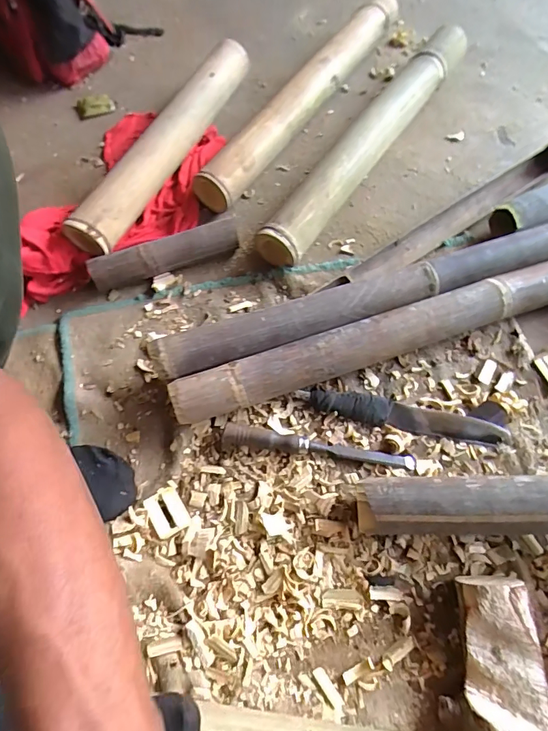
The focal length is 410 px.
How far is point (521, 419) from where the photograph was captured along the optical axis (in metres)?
0.54

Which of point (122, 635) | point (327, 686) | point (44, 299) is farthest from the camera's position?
point (44, 299)

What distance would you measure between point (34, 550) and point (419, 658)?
0.43 meters

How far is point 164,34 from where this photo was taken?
88.7 centimetres

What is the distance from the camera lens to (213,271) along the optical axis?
0.66 meters

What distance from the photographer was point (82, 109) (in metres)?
0.79

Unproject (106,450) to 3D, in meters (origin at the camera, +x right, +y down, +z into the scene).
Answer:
(-0.219, 0.110, 0.540)

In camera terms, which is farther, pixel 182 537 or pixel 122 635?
pixel 182 537

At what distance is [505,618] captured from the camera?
1.318 ft

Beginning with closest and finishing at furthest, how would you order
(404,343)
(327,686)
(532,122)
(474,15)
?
(327,686), (404,343), (532,122), (474,15)

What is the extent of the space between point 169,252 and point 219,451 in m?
0.30

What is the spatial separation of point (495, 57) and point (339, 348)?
0.79 metres

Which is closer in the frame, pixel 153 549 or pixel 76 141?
pixel 153 549

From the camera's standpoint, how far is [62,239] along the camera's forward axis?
634 mm

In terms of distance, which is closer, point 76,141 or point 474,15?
point 76,141

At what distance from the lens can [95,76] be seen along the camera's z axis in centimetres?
81.1

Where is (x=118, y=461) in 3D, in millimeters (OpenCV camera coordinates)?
(-198, 122, 525)

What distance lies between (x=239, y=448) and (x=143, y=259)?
0.31 m

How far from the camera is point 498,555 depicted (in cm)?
47.4

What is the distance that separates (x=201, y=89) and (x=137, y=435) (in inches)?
22.78

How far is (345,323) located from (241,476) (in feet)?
0.79

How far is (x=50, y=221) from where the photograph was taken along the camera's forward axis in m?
0.66

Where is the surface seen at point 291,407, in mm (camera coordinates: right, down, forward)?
(23, 57, 559)
